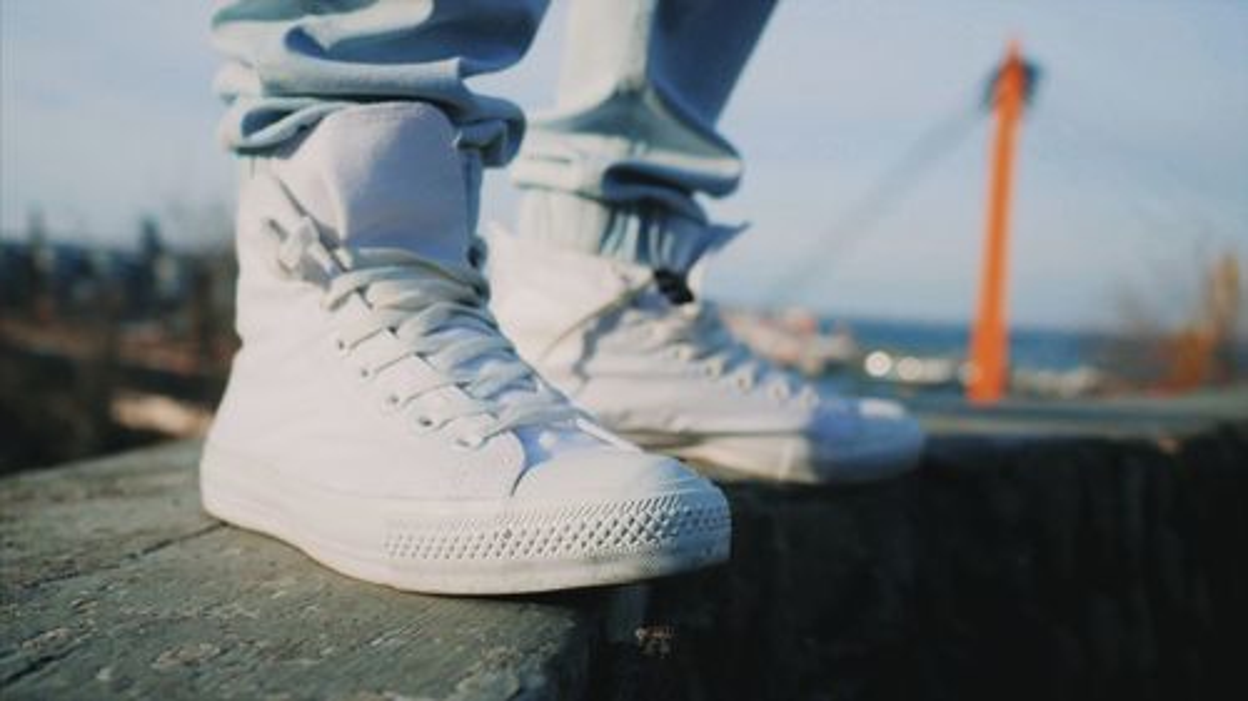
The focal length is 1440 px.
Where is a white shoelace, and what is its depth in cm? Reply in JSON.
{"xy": [428, 325], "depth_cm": 67.6}
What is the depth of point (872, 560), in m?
0.972
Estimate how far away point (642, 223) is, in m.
0.939
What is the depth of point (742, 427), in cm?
88.9
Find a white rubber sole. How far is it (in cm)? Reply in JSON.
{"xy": [475, 530], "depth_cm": 60.6}
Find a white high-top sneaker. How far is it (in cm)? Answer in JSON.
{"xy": [415, 390], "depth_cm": 65.0}
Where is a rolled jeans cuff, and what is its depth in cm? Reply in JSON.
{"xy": [620, 230], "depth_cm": 92.9}
